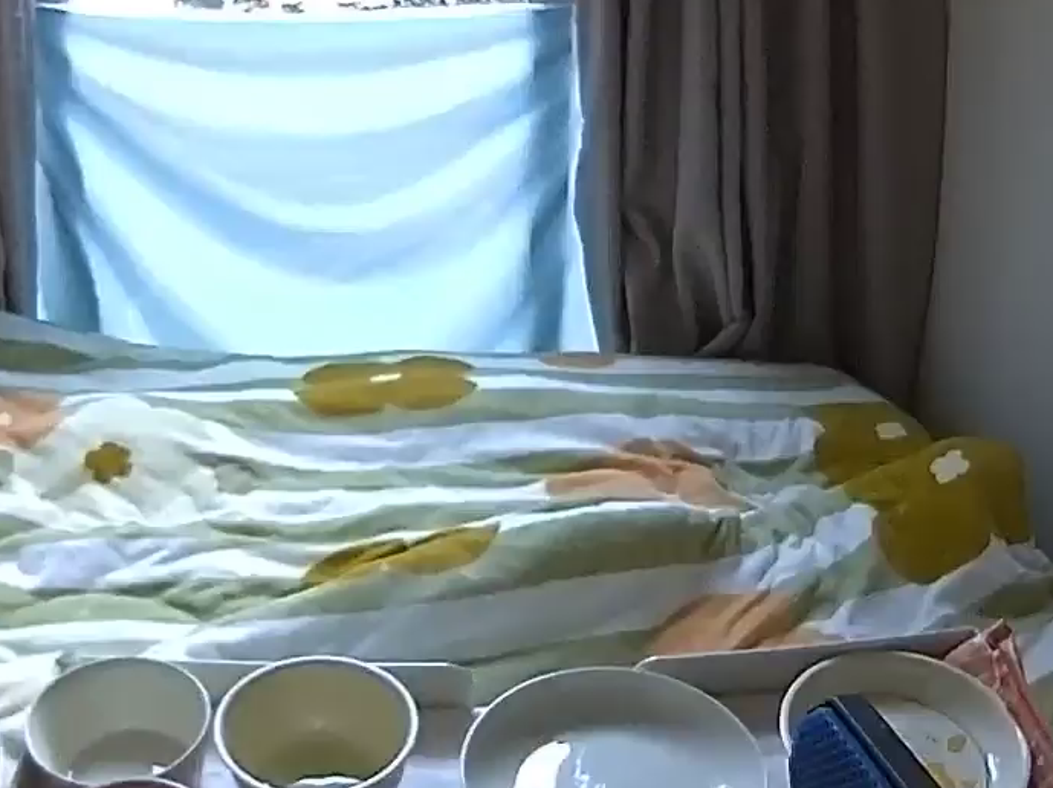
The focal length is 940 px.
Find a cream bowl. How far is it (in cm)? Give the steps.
Location: (318, 736)
Opposite edges: (214, 744), (414, 744)
Span in the image = 414 − 214 = 200 px
Actual span ≈ 11.6 cm
Depth = focal length × actual span ÷ span in the image = 940 × 11.6 ÷ 200 = 54.5 cm
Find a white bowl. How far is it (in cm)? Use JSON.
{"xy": [119, 721], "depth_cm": 56.5}
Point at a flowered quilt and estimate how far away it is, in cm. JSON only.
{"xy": [243, 501], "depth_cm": 116.6}
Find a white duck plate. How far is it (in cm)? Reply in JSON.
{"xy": [931, 724], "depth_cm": 55.3}
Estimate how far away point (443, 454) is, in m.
1.264
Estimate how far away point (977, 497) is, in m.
0.963
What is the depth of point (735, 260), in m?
1.511
